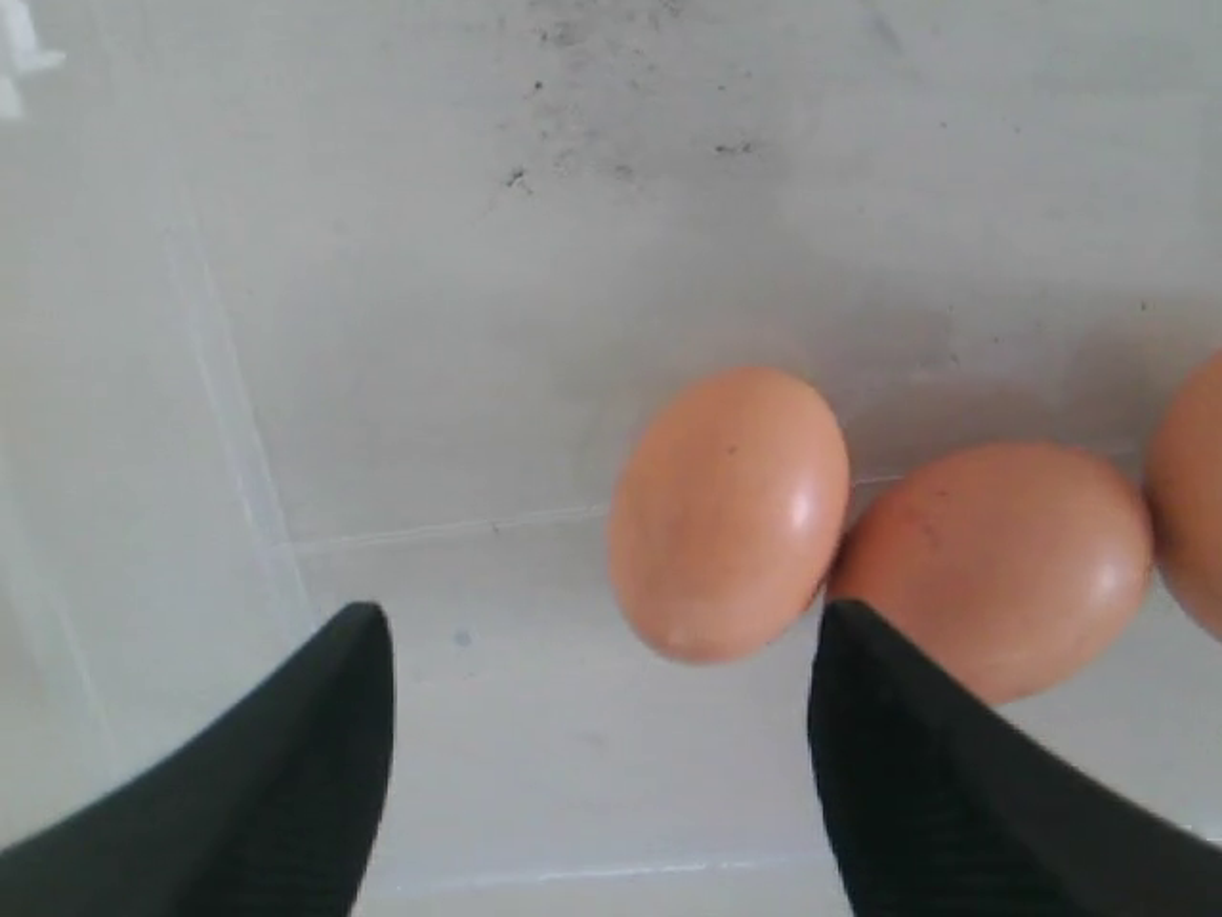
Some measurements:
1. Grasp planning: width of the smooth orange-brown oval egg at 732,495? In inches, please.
1.6 inches or so.
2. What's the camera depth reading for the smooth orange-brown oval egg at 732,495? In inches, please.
Its depth is about 6.3 inches.
